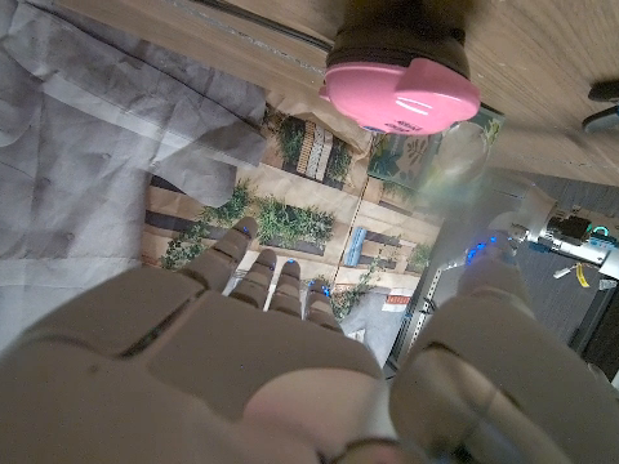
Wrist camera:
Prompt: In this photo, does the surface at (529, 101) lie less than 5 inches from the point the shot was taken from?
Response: No

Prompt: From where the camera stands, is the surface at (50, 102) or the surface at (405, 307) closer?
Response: The surface at (50, 102)

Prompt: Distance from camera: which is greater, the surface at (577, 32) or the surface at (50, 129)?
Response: The surface at (50, 129)

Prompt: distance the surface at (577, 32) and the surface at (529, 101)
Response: About 5.9 inches

